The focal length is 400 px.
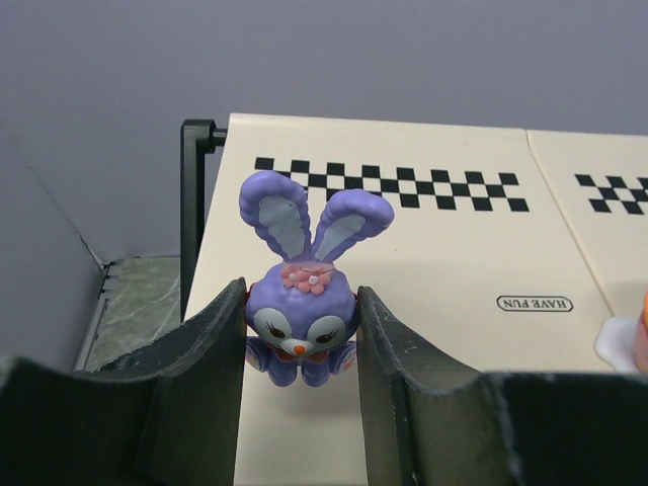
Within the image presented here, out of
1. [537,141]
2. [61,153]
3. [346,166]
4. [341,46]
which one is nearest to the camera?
[346,166]

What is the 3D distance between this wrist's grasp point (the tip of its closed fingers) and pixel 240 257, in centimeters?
8.5

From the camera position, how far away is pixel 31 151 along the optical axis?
1.713 feet

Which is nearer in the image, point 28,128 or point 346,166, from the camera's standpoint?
point 346,166

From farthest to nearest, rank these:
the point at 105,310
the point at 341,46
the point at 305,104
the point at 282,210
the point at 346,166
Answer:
the point at 105,310 → the point at 305,104 → the point at 341,46 → the point at 346,166 → the point at 282,210

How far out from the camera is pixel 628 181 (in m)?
0.285

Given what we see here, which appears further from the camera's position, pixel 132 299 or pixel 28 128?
pixel 132 299

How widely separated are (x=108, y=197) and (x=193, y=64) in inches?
10.94

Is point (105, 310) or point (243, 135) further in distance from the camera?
point (105, 310)

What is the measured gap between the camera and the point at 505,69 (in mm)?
451

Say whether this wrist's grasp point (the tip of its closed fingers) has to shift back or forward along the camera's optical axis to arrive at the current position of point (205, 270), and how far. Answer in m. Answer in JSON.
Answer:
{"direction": "forward", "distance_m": 0.066}

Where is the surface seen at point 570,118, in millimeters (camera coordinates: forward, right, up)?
(509, 322, 164)

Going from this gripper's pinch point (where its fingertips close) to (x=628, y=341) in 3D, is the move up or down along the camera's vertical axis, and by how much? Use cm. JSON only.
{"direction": "down", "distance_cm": 3.1}

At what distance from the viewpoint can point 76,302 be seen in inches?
25.49

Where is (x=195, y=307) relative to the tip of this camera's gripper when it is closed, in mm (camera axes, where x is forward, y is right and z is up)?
(52, -59, -14)

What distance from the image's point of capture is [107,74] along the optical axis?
17.50 inches

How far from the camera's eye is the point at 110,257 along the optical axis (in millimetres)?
723

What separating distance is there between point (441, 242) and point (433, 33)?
0.288 metres

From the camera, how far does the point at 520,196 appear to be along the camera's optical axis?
26.9cm

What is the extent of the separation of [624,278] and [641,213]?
6.7cm

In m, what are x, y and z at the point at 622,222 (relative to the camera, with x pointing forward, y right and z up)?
(0.261, 0.200, 0.016)

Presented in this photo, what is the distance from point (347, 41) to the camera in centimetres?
42.2

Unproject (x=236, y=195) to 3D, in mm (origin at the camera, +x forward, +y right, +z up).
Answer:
(252, -55, 32)

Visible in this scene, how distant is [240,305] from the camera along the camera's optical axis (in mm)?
128

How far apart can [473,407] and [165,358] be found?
2.44 inches

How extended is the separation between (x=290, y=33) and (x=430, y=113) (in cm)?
19.9

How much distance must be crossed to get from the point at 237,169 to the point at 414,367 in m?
0.216
